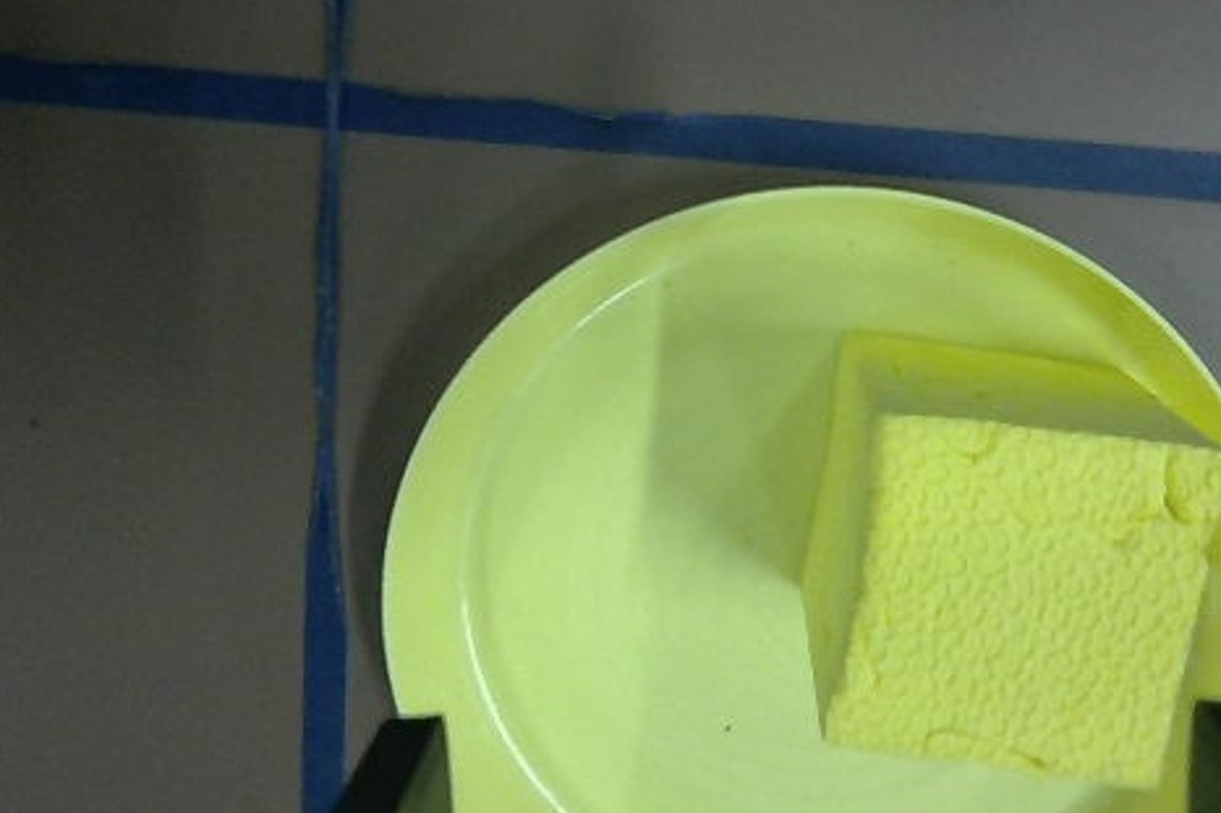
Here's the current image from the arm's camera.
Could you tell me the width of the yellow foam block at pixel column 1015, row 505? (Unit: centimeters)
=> Probably around 7.7 centimeters.
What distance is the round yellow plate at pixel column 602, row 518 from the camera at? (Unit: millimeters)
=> I'd say 265 millimeters.
